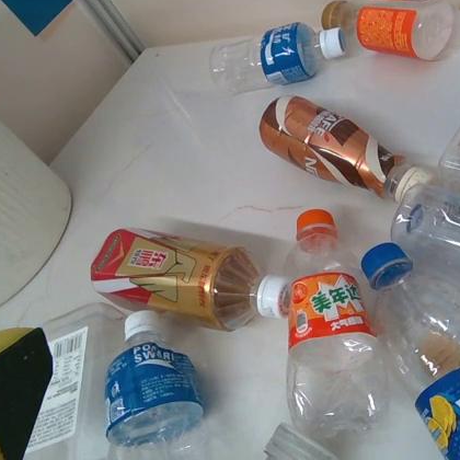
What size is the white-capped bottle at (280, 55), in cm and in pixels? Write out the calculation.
True size ≈ 16.2 cm
Edge pixels: (211, 73), (344, 40)
Size in the image = √((344 - 211)² + (73 - 40)²) = 137 px
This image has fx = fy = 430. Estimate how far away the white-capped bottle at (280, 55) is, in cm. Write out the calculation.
Distance from the camera = focal length × true size / size in the image = 430 × 16.2 / 137 = 50.8 cm
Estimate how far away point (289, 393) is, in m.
0.252
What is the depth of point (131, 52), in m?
0.824
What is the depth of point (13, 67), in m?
0.678
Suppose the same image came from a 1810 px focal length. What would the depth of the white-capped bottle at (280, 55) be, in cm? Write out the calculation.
Distance from the camera = focal length × true size / size in the image = 1810 × 16.2 / 137 = 214.0 cm
